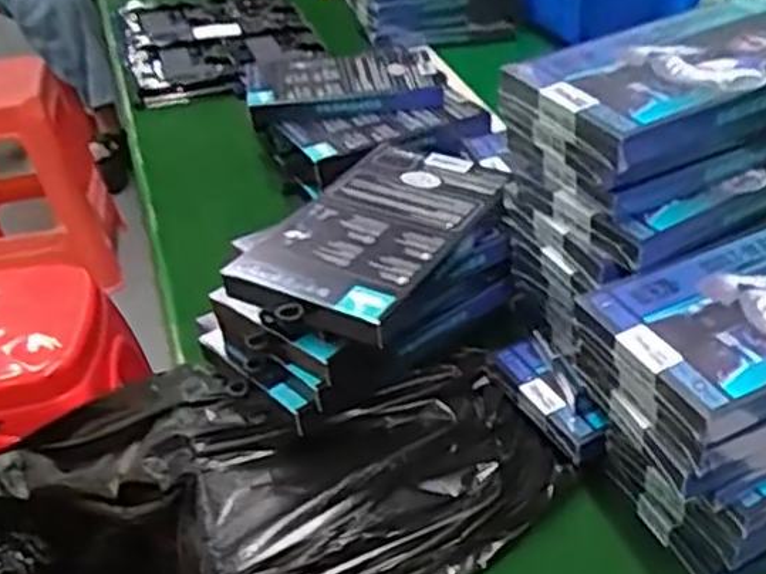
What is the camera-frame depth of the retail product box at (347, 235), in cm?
49.4
